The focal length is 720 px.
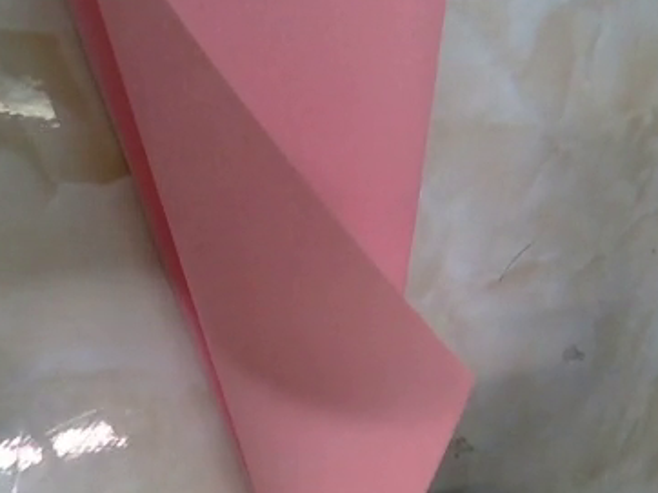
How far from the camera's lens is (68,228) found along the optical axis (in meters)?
0.101

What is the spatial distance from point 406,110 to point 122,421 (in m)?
0.077

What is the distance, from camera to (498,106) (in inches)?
6.45

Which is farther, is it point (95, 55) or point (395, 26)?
point (395, 26)

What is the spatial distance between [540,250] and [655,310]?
0.284 feet

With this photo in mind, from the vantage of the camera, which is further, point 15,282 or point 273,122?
point 273,122

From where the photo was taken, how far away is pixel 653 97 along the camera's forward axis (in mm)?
211

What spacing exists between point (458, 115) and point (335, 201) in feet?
0.128

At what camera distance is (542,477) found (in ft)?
0.747

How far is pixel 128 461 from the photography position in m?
0.118

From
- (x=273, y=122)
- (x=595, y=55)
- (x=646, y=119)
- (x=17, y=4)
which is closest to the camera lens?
(x=17, y=4)

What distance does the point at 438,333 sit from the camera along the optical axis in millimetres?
169

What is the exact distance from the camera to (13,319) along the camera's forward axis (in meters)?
0.099

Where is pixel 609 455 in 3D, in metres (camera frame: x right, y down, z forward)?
(0.102, 0.076, 0.259)

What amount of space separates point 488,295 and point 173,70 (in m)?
0.104

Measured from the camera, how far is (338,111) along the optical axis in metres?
0.129

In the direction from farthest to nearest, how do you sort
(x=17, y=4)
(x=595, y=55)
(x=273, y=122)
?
(x=595, y=55)
(x=273, y=122)
(x=17, y=4)

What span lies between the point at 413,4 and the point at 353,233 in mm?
43

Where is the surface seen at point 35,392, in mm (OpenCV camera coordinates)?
(-44, 22, 103)

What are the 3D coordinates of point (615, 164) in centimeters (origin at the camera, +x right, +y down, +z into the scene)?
(8.0, -2.2, 20.6)

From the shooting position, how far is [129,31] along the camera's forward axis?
0.100 meters

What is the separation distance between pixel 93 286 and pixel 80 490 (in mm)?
35

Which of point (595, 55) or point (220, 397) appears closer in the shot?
point (220, 397)
